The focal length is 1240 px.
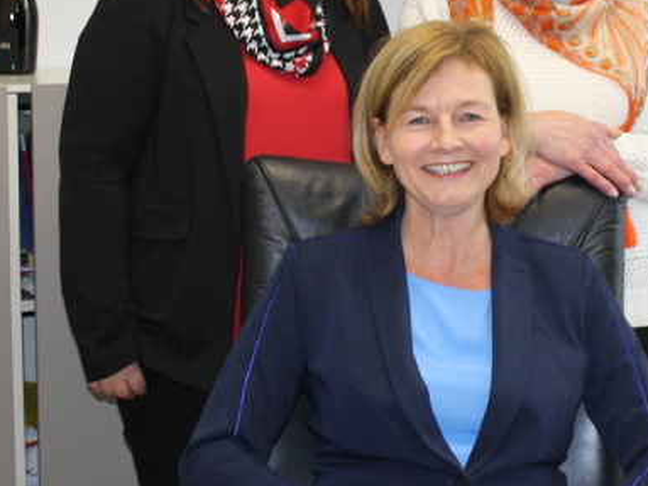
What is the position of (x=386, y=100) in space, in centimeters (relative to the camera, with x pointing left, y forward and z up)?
(-8, 164, 19)

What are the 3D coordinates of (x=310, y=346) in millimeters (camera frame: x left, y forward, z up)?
(16, 1612, -132)

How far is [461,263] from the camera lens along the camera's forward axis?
5.40 ft

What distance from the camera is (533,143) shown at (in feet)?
5.89

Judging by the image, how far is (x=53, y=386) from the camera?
8.48 feet

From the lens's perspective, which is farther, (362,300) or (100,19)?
(100,19)

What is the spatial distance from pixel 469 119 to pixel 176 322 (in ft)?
2.19

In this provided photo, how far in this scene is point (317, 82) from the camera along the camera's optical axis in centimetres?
207

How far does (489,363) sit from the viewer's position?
160 centimetres

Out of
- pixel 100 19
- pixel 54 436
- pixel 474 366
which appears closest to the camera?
pixel 474 366

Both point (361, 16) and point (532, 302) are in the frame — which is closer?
point (532, 302)

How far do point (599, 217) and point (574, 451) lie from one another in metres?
0.33

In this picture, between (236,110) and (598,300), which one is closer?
(598,300)

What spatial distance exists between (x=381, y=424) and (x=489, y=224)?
0.31 metres

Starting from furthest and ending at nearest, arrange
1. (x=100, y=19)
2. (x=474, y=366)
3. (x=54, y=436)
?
(x=54, y=436) > (x=100, y=19) > (x=474, y=366)

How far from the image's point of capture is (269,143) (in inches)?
79.6

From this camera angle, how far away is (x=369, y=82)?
1.65m

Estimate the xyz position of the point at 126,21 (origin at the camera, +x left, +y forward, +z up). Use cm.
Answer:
(31, 196, 35)

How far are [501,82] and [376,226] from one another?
0.85ft

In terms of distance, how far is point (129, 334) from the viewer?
206 cm

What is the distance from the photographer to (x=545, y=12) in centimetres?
199

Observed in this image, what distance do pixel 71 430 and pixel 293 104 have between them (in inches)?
37.1

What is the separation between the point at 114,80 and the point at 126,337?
42 centimetres
